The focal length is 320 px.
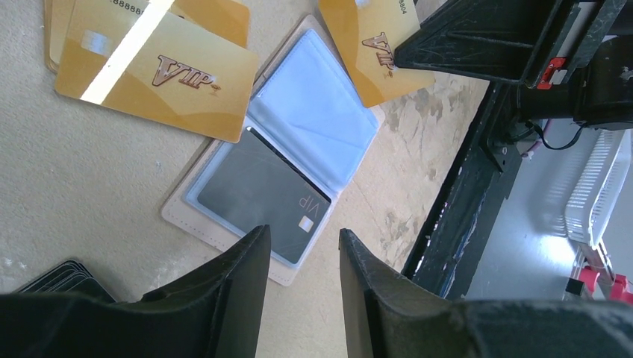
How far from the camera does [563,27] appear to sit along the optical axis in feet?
0.55

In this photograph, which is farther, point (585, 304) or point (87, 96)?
point (87, 96)

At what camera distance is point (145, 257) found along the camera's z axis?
0.17m

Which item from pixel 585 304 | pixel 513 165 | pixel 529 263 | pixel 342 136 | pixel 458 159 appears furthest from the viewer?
pixel 529 263

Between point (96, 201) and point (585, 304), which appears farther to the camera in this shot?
point (96, 201)

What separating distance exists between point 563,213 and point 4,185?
2.451 ft

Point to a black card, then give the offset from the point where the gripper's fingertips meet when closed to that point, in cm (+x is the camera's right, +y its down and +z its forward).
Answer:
[260, 195], offset (-3.0, -1.5, 5.4)

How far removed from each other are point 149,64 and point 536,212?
0.56 m

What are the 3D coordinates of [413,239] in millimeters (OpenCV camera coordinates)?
(92, 58, 323)

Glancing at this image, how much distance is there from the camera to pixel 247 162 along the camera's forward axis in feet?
0.64

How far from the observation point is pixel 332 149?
23.5cm

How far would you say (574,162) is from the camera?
597mm

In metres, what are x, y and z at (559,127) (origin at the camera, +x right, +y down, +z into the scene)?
(0.376, -0.086, 0.501)

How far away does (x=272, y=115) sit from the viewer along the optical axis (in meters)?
0.20

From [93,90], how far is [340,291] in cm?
21.6

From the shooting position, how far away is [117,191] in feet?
0.53

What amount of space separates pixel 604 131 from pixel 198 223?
813mm

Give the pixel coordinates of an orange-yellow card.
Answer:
[378,45]

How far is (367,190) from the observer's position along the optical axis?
0.897ft
